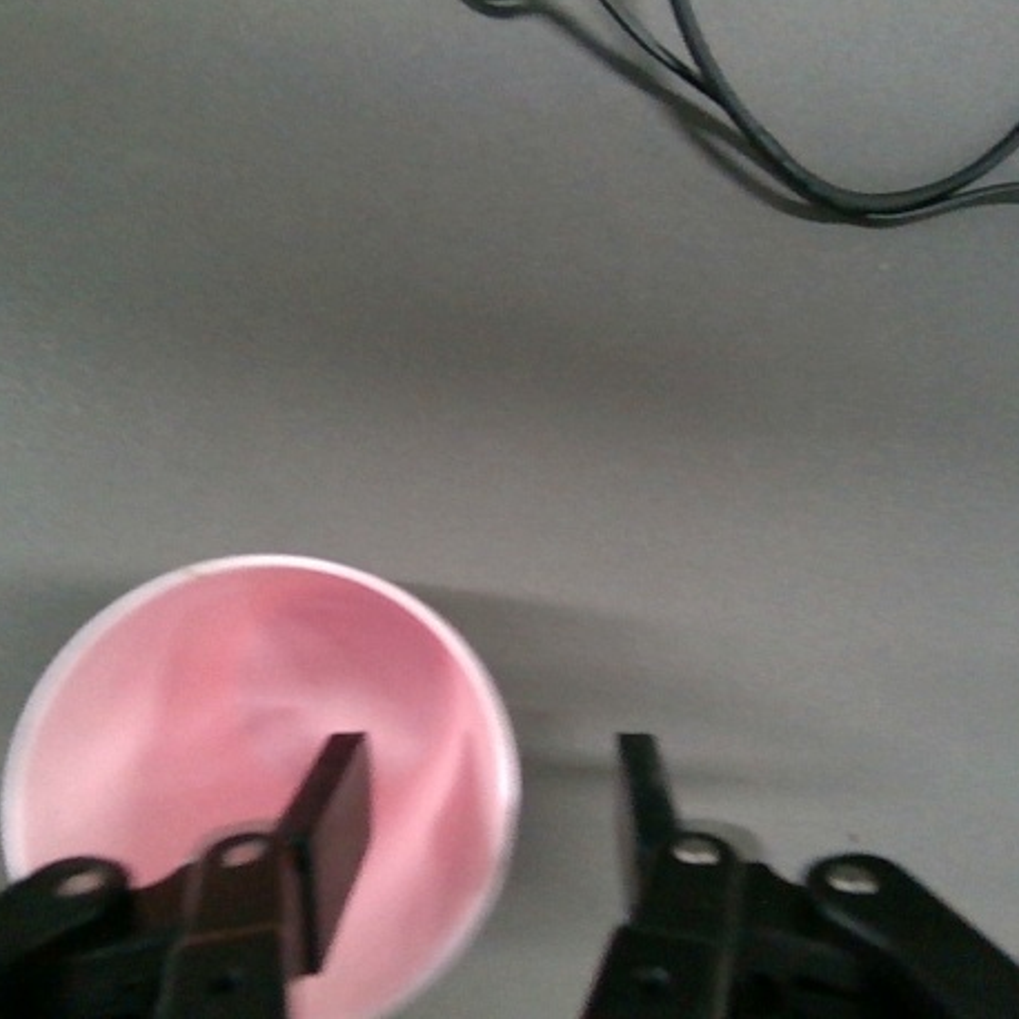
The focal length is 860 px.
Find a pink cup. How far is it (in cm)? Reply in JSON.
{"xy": [179, 719], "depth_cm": 17.3}
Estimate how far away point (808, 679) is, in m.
0.225
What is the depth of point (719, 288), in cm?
22.6
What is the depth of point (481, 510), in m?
0.219
